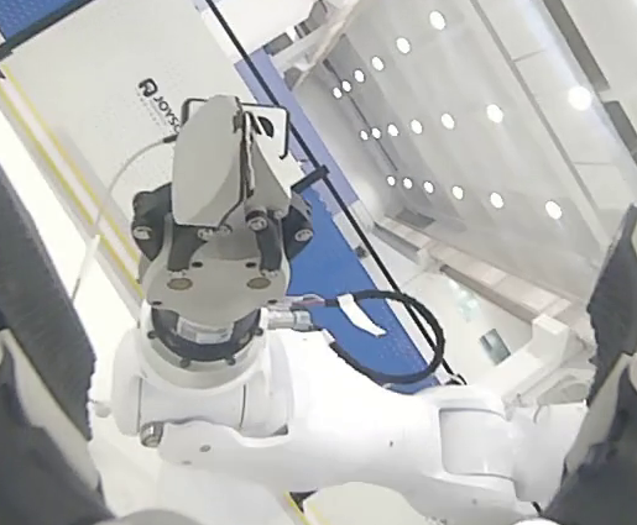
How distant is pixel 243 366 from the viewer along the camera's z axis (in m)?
0.367

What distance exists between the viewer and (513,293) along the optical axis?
6.364m

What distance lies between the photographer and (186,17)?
2.849m

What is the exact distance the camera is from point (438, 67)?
557.6 cm

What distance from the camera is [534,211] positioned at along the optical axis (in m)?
5.992

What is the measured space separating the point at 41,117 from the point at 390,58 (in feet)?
13.402

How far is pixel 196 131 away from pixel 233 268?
0.252 ft

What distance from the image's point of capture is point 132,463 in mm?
543

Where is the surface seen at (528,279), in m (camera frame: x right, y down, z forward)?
(2.380, 0.196, 6.681)

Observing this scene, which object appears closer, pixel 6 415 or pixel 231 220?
pixel 6 415

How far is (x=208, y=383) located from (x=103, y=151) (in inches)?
113.94

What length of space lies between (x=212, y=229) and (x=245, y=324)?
80mm

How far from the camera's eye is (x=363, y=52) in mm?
6204

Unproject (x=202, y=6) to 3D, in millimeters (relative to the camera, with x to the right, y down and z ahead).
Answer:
(-614, -1335, 2963)

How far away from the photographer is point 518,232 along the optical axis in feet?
20.877

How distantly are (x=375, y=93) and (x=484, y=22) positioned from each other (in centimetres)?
183.0

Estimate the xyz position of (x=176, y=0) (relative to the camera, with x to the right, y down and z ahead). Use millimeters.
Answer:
(-716, -1304, 2821)

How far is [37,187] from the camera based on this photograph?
2.165 feet

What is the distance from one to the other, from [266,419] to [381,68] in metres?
6.263
